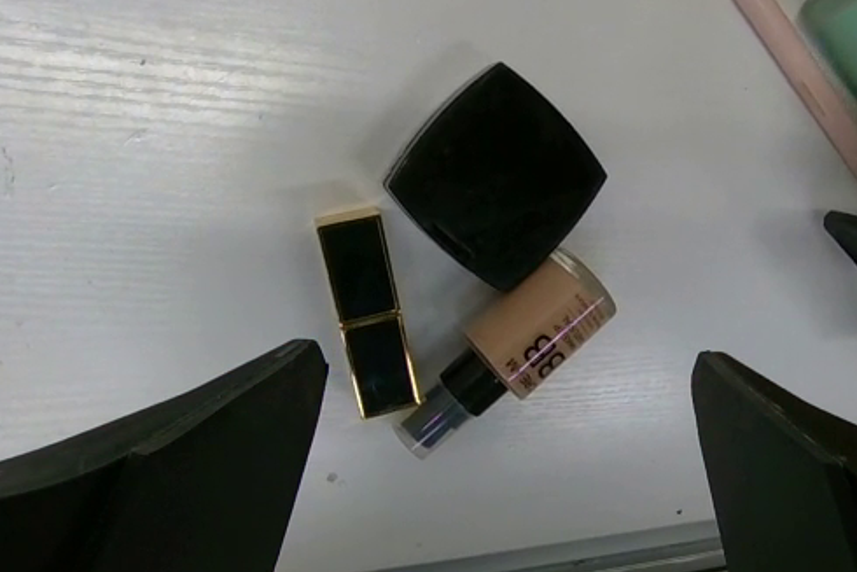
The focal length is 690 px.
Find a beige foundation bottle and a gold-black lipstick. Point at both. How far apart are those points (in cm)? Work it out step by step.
Beige foundation bottle: pixel (523, 350), depth ≈ 25.5 cm
Gold-black lipstick: pixel (366, 312), depth ≈ 24.5 cm
Gap across the image ≈ 5.8 cm
Depth gap = 25.5 − 24.5 = 1.0 cm
Straight-line distance = √(gap across the image² + depth gap²) = √(5.8² + 1.0²) = 5.9 cm
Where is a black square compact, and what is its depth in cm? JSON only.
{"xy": [497, 175], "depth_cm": 25.3}
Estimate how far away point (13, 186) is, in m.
0.22
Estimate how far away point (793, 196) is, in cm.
32.2
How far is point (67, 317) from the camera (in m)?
0.23
